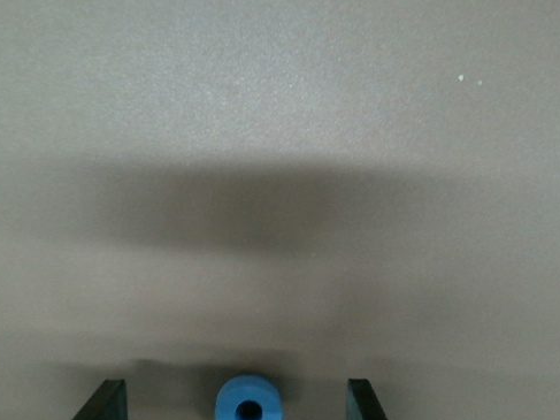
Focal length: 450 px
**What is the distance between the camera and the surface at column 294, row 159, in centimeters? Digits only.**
15.8

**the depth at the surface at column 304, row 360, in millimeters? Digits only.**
168

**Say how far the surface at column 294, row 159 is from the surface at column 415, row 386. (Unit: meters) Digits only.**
0.099

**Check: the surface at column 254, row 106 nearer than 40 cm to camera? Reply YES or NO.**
YES.

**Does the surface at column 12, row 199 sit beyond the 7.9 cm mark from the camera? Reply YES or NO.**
YES.

